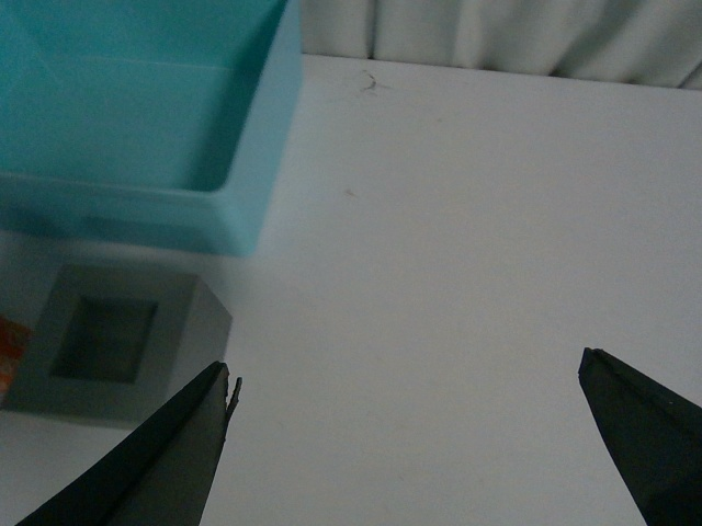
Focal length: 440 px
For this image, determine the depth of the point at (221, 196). ~277 millimeters.
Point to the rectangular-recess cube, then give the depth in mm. (111, 343), 269 millimeters
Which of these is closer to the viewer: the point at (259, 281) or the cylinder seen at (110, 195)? Not in the image.
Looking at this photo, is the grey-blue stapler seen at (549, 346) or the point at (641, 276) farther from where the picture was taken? No grey-blue stapler visible.
